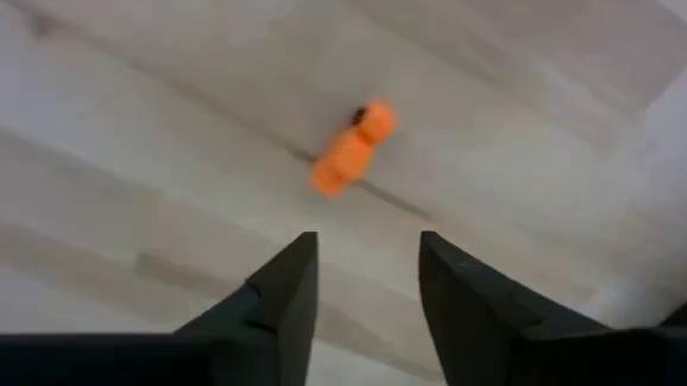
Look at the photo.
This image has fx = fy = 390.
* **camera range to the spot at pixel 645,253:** 15.5 centimetres.
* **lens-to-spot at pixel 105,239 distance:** 16.6 centimetres.
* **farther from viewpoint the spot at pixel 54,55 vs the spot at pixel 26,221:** The spot at pixel 26,221.
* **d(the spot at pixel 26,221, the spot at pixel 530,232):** 21.1 centimetres.
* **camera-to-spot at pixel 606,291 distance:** 16.5 centimetres.
